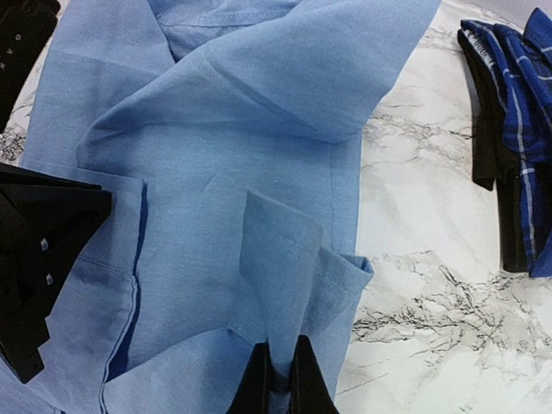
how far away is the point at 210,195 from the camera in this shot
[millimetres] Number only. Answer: 176
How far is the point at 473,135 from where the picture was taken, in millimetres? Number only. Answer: 204
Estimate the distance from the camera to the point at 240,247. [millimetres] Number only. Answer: 170
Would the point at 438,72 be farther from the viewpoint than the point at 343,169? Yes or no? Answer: Yes.
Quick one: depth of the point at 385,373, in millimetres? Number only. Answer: 160
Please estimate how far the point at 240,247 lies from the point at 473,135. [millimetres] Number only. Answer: 209
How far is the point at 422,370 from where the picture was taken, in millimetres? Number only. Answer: 160
